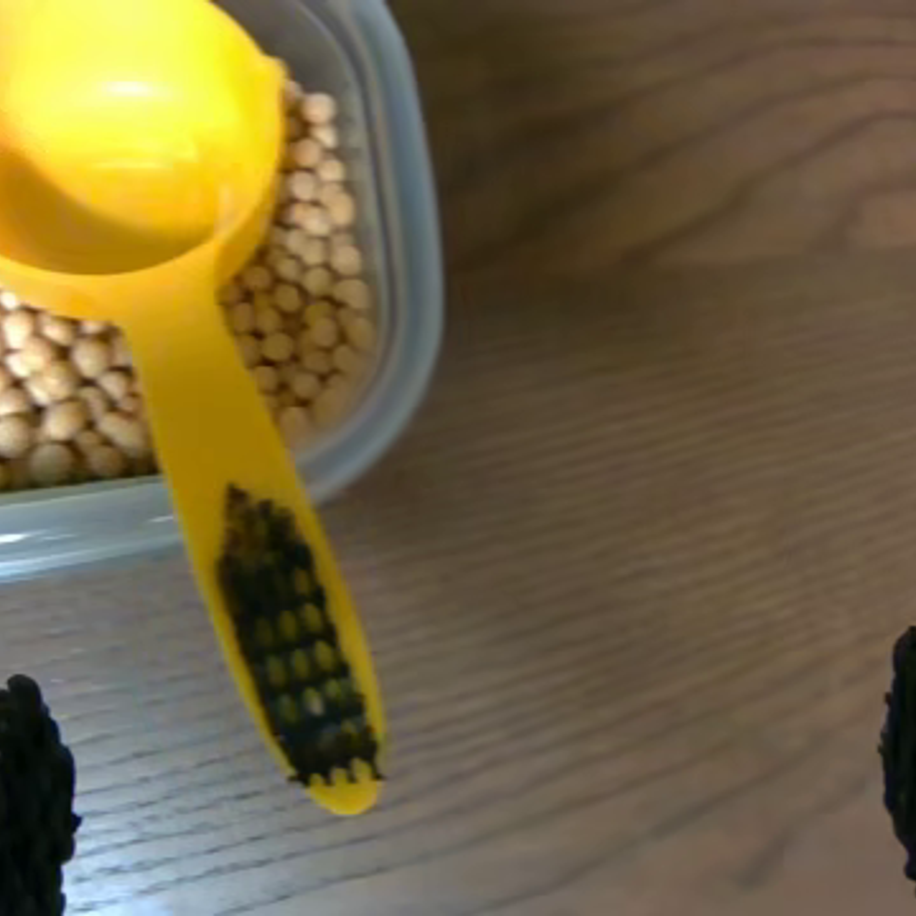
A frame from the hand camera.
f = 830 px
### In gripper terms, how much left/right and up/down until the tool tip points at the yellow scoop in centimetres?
7.2cm to the left, 5.8cm up

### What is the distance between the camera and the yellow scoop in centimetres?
~16.2cm

